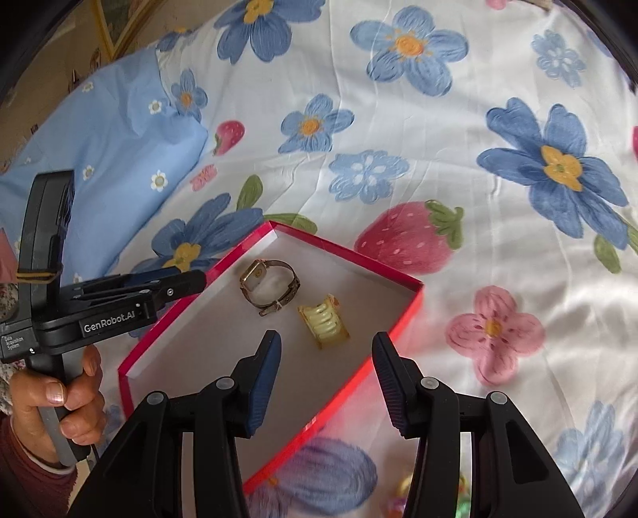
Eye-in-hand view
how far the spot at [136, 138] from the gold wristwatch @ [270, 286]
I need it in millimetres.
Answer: 657 mm
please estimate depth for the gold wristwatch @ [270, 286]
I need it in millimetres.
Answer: 253 mm
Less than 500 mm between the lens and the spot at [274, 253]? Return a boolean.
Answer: true
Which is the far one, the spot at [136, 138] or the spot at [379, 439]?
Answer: the spot at [136, 138]
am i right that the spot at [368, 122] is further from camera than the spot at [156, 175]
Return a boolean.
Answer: false
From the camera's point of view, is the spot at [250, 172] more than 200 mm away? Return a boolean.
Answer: true
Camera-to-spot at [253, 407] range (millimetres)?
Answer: 67 mm
